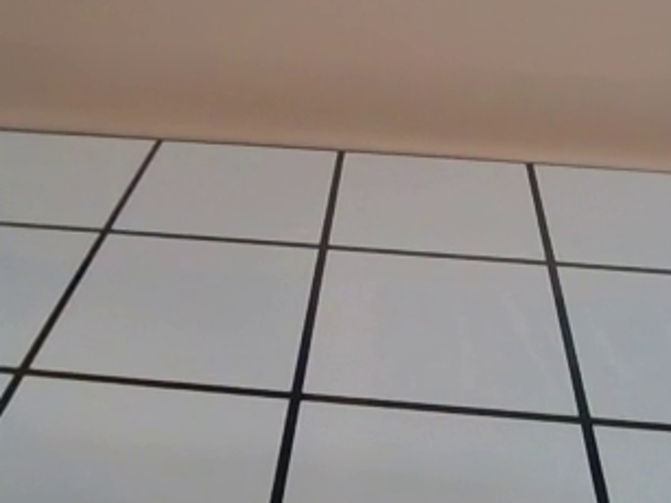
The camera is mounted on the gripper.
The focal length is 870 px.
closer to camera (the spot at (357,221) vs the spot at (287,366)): spot at (287,366)
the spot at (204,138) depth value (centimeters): 52
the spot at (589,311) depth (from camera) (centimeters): 35
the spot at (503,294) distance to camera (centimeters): 36
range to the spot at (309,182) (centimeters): 44
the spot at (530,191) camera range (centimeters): 44
